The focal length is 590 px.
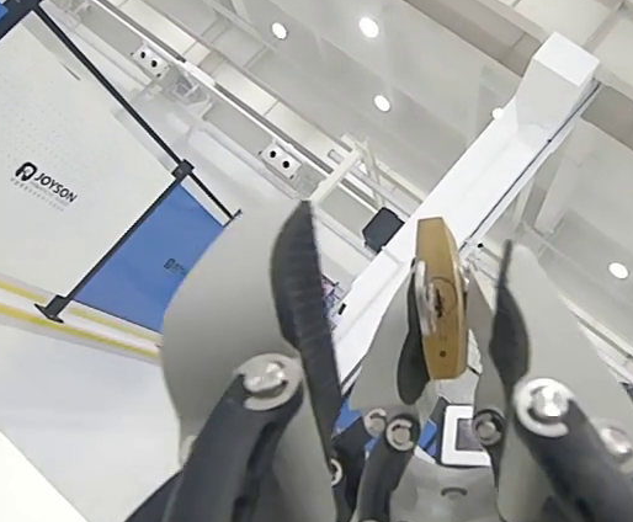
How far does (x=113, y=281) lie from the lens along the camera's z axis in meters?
3.814

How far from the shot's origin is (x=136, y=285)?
3981 millimetres

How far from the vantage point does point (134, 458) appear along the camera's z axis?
2683 millimetres

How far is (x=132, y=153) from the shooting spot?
3.265 metres

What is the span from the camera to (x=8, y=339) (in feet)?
9.248

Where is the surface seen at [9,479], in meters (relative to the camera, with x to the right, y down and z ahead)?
(-0.286, 0.206, 0.604)

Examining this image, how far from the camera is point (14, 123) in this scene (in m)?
2.650

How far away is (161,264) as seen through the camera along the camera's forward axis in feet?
13.313

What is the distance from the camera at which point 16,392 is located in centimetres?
243.9

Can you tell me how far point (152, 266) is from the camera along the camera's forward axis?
3.999m
